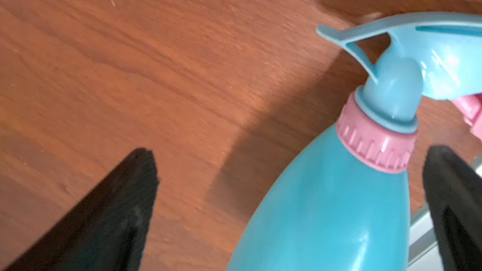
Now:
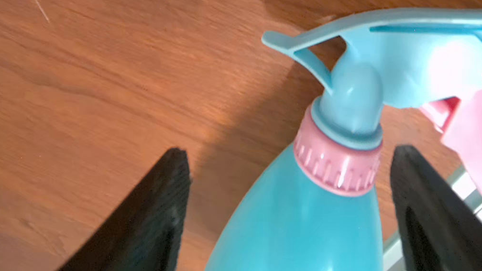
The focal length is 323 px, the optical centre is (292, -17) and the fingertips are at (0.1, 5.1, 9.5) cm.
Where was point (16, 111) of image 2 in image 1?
[72, 84]
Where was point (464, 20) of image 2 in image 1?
out of view
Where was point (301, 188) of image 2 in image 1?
[337, 167]
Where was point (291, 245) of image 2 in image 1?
[329, 217]
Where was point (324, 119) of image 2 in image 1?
[368, 104]
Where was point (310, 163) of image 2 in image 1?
[354, 141]
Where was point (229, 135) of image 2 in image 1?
[263, 121]
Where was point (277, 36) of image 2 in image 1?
[329, 30]
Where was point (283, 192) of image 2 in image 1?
[320, 170]
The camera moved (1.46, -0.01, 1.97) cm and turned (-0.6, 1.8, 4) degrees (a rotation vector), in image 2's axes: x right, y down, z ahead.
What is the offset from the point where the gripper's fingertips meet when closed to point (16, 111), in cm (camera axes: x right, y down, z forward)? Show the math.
Same point in image 1: (72, 84)
Lens distortion: small
Without the rotation = (72, 84) rotated by (0.6, -1.8, -4) degrees = (65, 98)
Disparity in x = 65 - 16 = 49 px
Pixels from centre = 65 - 292 = -227 px
Depth = (focal length · move right - pixels from centre · move ahead) / disparity = (323 · 1.46 - (-227) · 1.97) / 49 = (471.58 - (-447.19)) / 49 = 918.77 / 49 = 18.8 cm
Right of the camera ≈ -16.1 cm
Down from the camera ≈ 7.0 cm
From the fingertips = (right, down, depth) - fingertips = (-16.1, 7.0, 18.8) - (0.1, 5.1, 9.5) = (-16.2, 1.9, 9.3) cm
Between the fingers? no
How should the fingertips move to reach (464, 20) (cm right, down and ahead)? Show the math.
Same point in image 1: out of view, so can't triangulate
Depth by eye ≈ 10.7 cm
Right of the camera = (x - centre x) · depth / focal length = (464 - 292) · 10.7 / 323 = 5.7 cm
Down from the camera = (y - centre y) · depth / focal length = (20 - (-17)) · 10.7 / 323 = 1.2 cm
From the fingertips = (right, down, depth) - fingertips = (5.7, 1.2, 10.7) - (0.1, 5.1, 9.5) = (5.6, -3.9, 1.2) cm
Between the fingers? no
